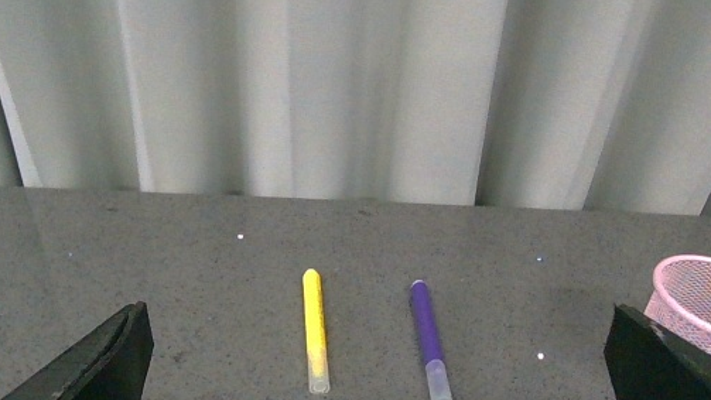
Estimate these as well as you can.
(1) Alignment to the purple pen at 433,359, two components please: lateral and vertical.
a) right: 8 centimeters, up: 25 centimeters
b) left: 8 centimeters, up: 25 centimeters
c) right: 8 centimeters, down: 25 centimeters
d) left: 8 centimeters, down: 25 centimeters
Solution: c
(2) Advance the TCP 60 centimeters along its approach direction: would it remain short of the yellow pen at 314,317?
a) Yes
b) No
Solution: b
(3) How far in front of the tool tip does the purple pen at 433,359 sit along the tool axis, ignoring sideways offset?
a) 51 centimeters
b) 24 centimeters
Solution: b
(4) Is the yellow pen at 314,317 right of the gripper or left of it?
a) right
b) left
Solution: b
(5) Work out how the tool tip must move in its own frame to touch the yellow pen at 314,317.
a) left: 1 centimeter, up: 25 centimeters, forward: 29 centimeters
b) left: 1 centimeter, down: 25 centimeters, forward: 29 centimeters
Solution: b
